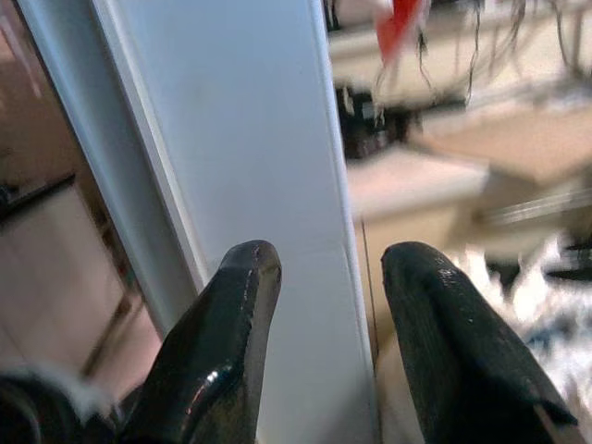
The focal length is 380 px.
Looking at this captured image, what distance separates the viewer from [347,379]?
0.416 metres

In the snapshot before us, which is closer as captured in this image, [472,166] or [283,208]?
[283,208]

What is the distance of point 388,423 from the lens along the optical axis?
434 millimetres

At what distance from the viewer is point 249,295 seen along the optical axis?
0.071 m

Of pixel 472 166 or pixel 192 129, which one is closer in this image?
pixel 192 129

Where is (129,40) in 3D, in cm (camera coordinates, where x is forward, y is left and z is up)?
(24.4, 11.2, 11.9)

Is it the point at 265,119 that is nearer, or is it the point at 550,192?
the point at 265,119

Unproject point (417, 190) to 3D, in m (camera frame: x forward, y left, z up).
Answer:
(0.587, -0.184, 0.050)

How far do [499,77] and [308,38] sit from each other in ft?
2.903

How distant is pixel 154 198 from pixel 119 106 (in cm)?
7.9

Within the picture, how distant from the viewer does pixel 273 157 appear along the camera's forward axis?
11.75 inches

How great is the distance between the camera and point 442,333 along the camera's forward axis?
0.213ft

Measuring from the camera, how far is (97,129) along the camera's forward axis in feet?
0.959

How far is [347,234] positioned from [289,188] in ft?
0.231

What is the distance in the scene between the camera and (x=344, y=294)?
1.205 ft

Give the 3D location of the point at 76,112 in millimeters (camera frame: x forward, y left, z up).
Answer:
(285, 171, 84)

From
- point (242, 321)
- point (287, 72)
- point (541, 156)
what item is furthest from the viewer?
point (541, 156)

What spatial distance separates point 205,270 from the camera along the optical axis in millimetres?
323

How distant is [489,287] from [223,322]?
0.479m

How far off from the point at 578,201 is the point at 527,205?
0.093m

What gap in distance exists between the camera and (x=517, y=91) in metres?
0.842

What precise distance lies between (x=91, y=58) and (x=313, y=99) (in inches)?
6.44

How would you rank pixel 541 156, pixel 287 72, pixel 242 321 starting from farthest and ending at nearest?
1. pixel 541 156
2. pixel 287 72
3. pixel 242 321
